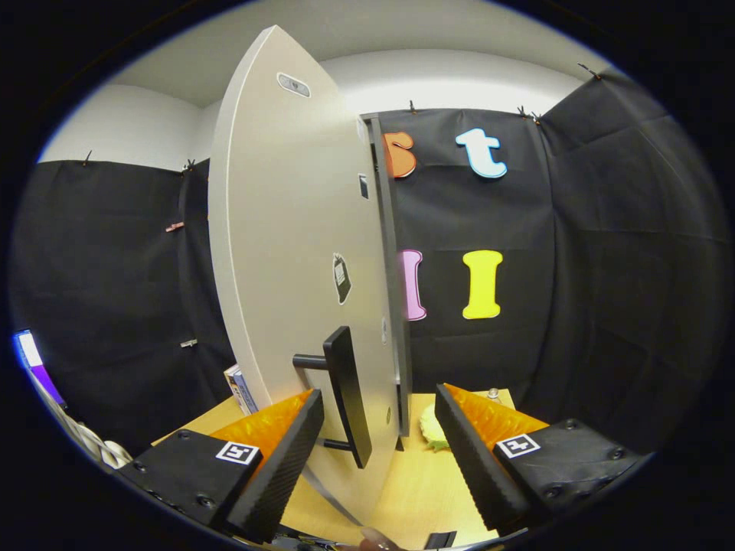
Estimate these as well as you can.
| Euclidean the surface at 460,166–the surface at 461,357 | 86.2 cm |
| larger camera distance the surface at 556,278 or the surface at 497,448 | the surface at 556,278 |
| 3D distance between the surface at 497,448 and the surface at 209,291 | 126.8 cm |
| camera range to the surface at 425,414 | 61.7 cm |
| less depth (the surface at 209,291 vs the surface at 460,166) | the surface at 460,166 |
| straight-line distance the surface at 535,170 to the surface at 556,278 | 50.5 cm |
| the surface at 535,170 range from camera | 74.8 cm |
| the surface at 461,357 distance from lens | 92.2 cm |
